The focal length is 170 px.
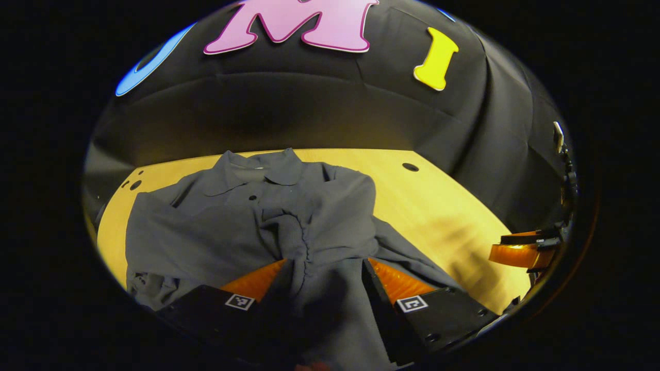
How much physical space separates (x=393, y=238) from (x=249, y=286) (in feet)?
0.650

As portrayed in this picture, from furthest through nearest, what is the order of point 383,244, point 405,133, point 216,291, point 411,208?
1. point 405,133
2. point 411,208
3. point 383,244
4. point 216,291

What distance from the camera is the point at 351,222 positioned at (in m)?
0.230

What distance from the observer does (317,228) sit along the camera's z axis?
21.8 centimetres

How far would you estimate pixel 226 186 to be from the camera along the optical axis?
11.36 inches

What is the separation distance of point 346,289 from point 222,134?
0.445 m

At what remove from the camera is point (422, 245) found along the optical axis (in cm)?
23.7

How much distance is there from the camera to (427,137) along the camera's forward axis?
0.499m

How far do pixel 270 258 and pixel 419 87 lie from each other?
0.562 metres

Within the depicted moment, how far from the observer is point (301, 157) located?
16.24 inches

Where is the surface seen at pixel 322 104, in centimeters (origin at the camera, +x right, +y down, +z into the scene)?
(-1.5, -22.9, 34.4)

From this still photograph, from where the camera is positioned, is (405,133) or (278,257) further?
(405,133)

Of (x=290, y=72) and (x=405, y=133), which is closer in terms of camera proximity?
(x=290, y=72)

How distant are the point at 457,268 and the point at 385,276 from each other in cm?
22.7

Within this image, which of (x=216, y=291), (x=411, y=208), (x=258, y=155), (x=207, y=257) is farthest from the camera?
(x=258, y=155)

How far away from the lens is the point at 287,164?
352mm

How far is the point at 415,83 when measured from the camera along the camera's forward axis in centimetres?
32.0

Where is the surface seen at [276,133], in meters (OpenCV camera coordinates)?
(-0.134, -0.160, 0.381)

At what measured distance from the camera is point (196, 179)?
0.284 meters

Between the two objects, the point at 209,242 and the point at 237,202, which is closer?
the point at 209,242

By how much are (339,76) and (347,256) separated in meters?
0.398

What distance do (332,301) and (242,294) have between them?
0.357ft

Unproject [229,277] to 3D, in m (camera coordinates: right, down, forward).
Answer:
(-0.115, 0.116, 0.139)
